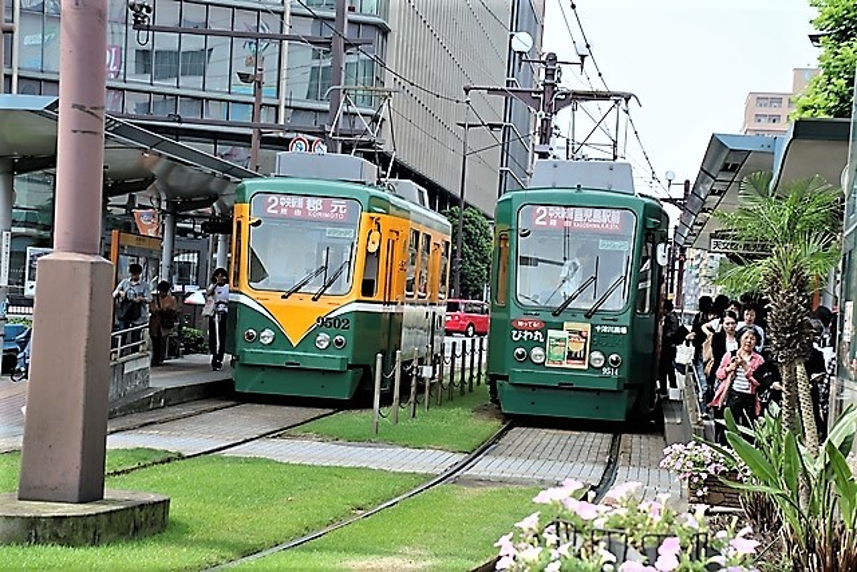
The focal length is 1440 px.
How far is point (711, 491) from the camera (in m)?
10.211
